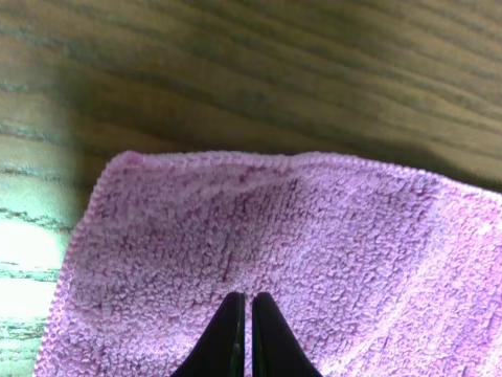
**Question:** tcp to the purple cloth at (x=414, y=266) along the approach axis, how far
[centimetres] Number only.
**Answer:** 3.3

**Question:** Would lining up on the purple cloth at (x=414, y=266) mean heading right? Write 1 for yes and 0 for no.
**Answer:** 1

